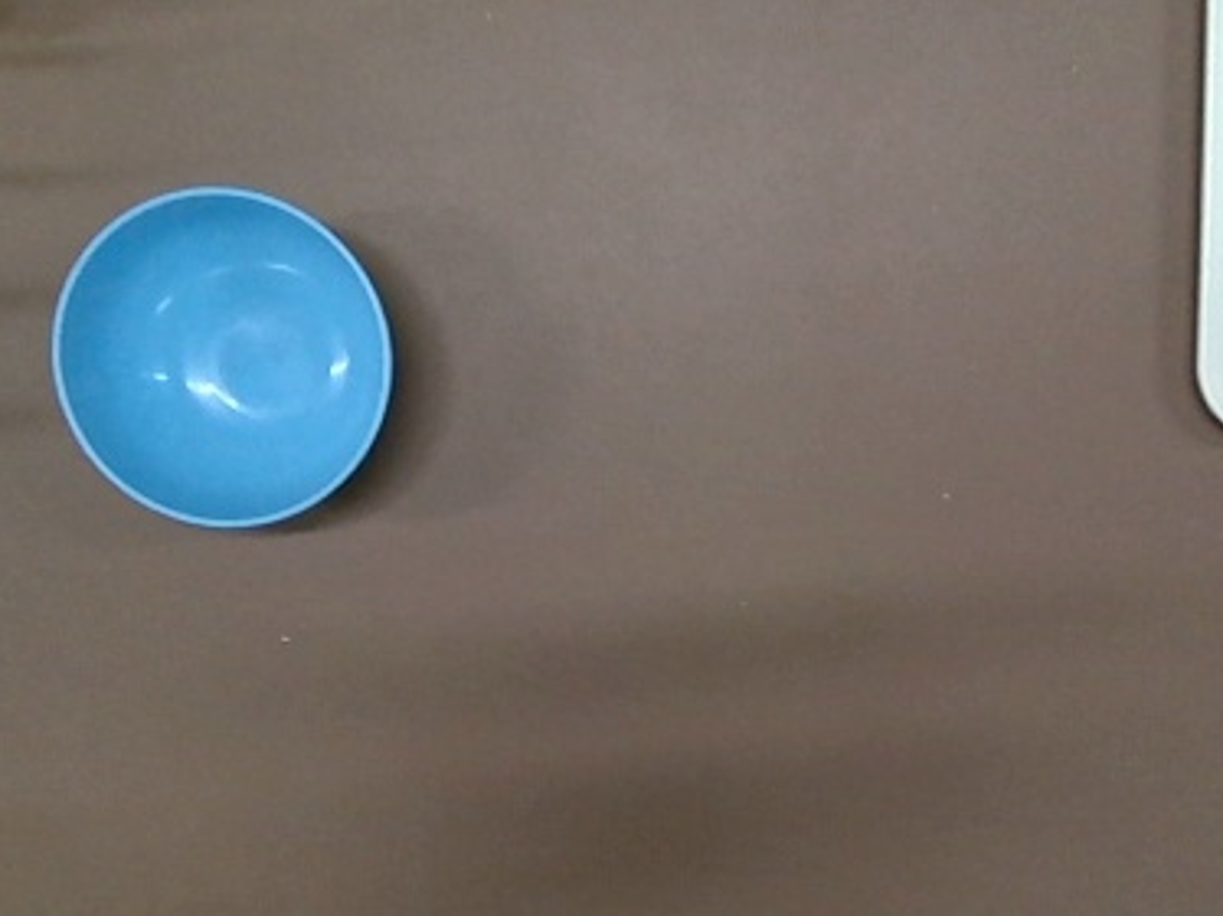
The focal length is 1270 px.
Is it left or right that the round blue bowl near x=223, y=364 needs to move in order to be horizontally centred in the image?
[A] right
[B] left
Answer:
A
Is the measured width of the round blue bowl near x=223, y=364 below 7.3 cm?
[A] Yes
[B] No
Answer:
B
